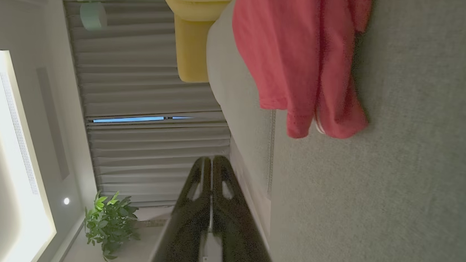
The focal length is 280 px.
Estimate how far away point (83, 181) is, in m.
4.072
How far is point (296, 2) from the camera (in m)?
0.182
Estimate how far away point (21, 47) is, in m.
2.903
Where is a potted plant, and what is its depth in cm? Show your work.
Position in the image: (110, 219)
Endpoints: (85, 230), (134, 224)
Size in the image = √((134 - 85)² + (230 - 224)²) = 49 px
Real size ≈ 60.9 cm
Distance from the camera = focal length · real size / size in the image = 280 · 60.9 / 49 = 348.0 cm
